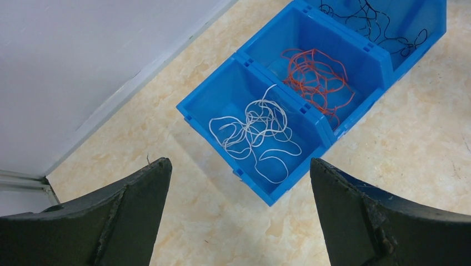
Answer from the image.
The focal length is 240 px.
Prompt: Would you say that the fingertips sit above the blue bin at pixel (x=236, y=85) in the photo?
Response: No.

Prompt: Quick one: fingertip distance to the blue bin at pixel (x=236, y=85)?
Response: 36.9 cm, roughly.

